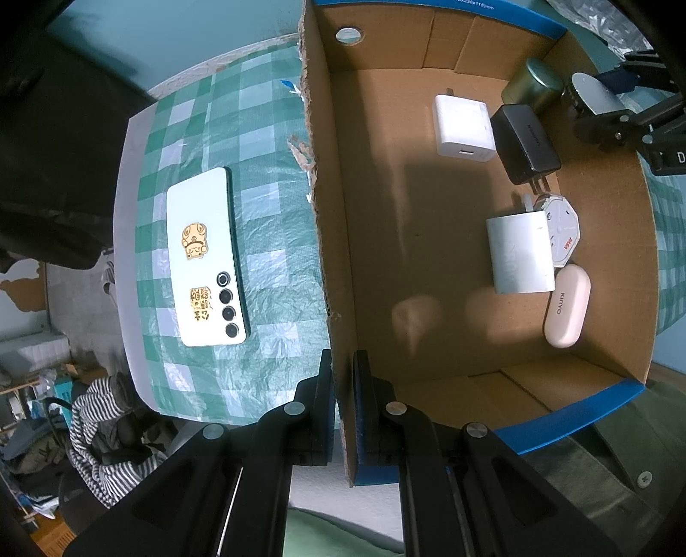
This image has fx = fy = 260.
Estimate, in the real 3D scene, the distance from the spot at 316,195 to the spot at 537,247. In centimetres, please. 15.7 centimetres
From where this photo was taken, how far away is the spot at 214,299, in centimetres? 21.2 centimetres
Report the depth value at the spot at 537,247. In centimetres, please. 14.6 centimetres
is the camera less than 11 centimetres away from the spot at 200,380 no
What distance separates the spot at 316,195 from the camera, in centimetres? 9.1 centimetres
For this image, determine the depth of the spot at 356,371. In centimetres, please. 10.5 centimetres
distance camera the spot at 524,136
In centimetres, please. 14.6 centimetres
Estimate how far from the lens the spot at 321,324 is. In centimetres, please. 21.0 centimetres
